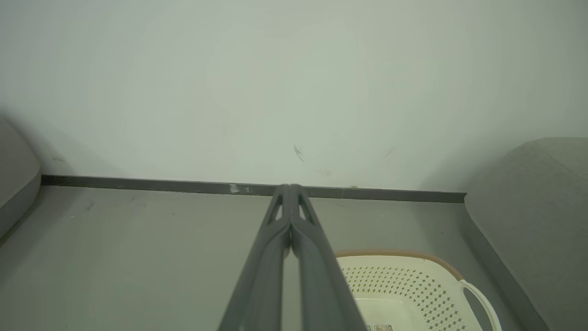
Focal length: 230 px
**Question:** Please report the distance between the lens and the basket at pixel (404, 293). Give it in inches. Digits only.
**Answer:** 18.3

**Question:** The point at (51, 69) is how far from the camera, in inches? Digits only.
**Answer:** 19.1

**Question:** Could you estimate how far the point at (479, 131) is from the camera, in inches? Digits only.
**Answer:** 22.5

